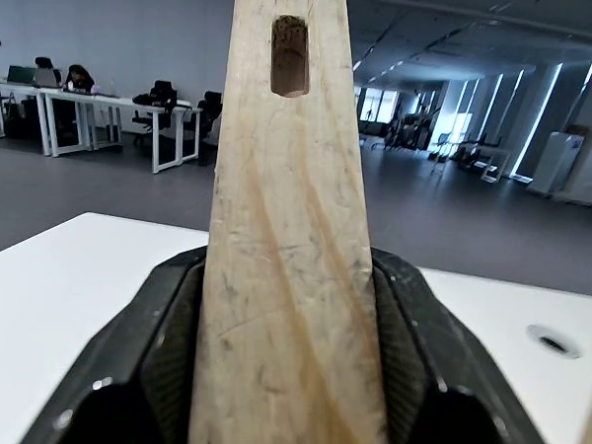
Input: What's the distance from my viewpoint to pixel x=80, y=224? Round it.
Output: Close to 46 cm.
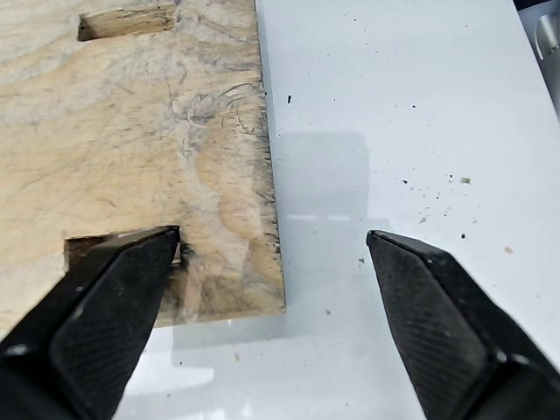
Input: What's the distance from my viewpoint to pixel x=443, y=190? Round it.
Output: Close to 12 cm.
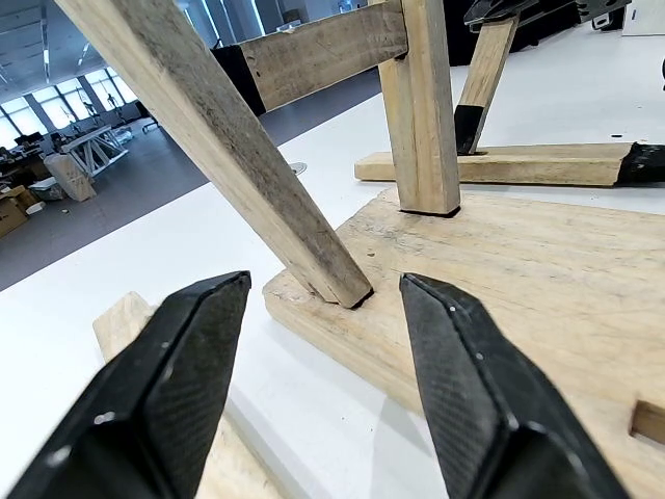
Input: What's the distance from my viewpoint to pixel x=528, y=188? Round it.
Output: Close to 24 cm.
